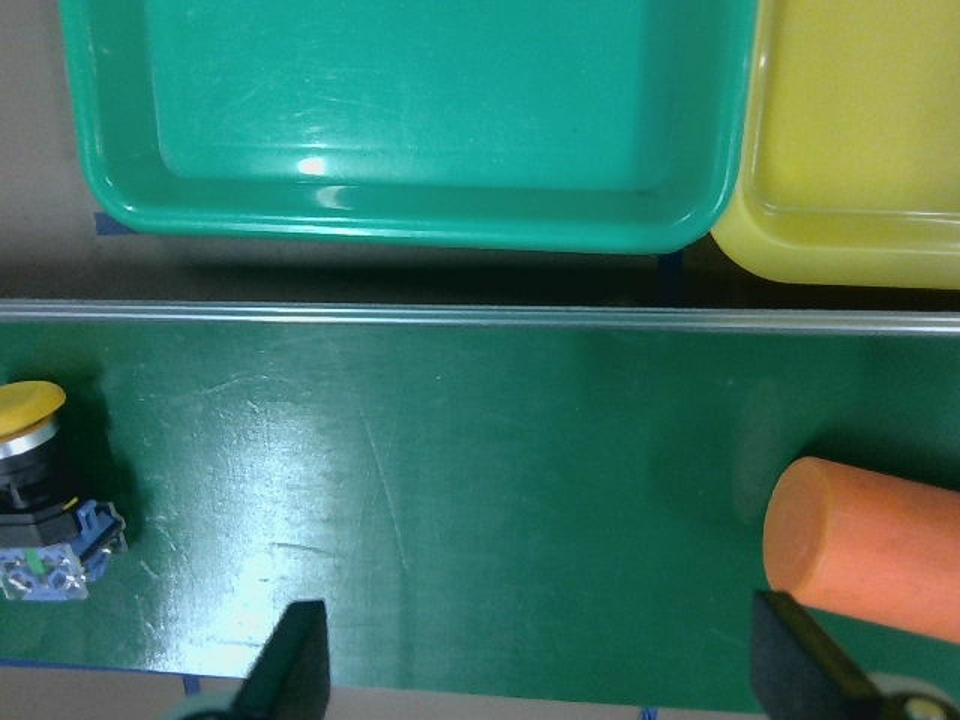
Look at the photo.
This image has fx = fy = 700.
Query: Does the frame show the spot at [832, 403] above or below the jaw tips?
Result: Above.
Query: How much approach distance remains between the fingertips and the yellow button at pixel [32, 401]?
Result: About 8.4 cm.
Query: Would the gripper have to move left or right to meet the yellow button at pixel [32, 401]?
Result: Left.
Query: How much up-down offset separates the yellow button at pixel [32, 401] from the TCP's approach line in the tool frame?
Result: Up by 3.4 cm.
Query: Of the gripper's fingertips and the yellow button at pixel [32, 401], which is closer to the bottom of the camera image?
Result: The gripper's fingertips.
